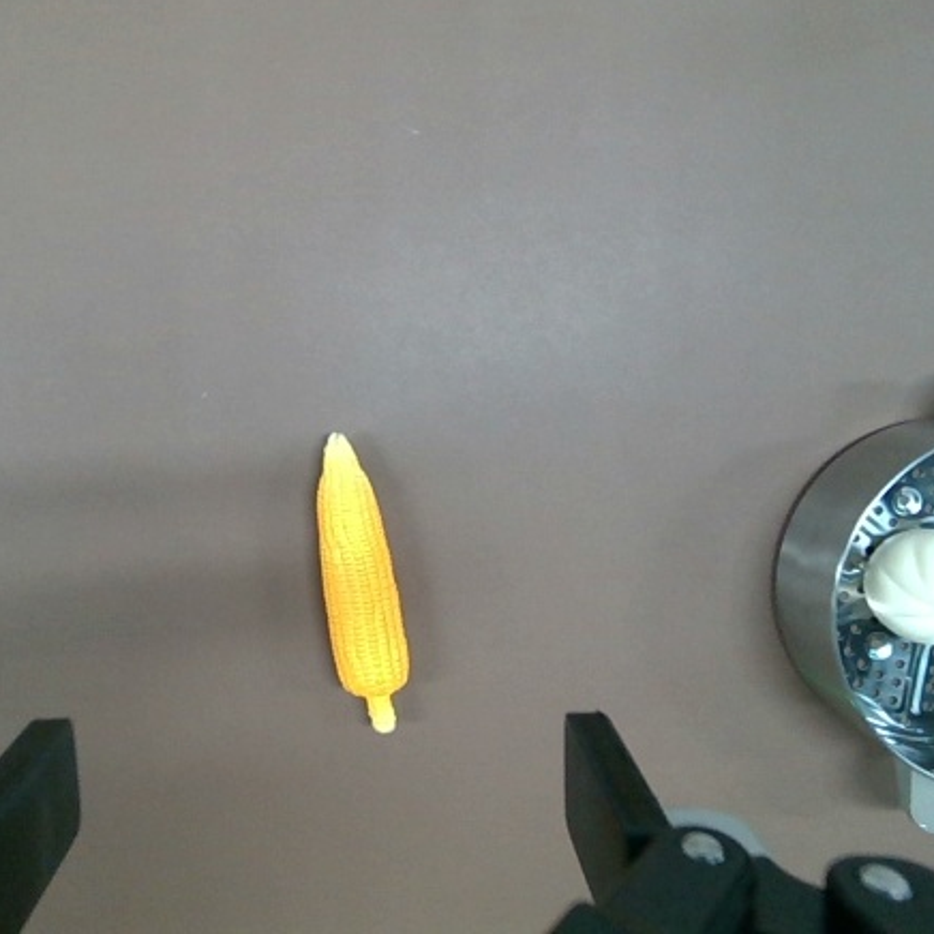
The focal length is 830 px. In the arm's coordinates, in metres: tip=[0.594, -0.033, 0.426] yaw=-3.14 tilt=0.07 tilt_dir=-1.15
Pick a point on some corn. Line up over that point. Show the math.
Corn: pixel (360, 596)
Going straight down, the gripper lands at: (375, 476)
Offset right in the image ≈ -0.009 m
Offset up in the image ≈ -0.075 m
Image right, in the arm's axes = (cos(yaw), sin(yaw)) = (cos(-3.14), sin(-3.14)) = (-1.000, -0.002)
Image up, in the arm's axes = (-sin(yaw), cos(yaw)) = (0.002, -1.000)
Move = offset right * image right + offset up * image up = -0.009 * (-1.000, -0.002) + (-0.075) * (0.002, -1.000) = (0.009, 0.075) m
New position = tip + move = (0.594, -0.033) + (0.009, 0.075) = (0.603, 0.042) m
Length of the move = sqrt(0.009^2 + 0.075^2) = 0.076 m
Lined up before moving (within 0.02 m)? 0.076 >= 0.02, so no
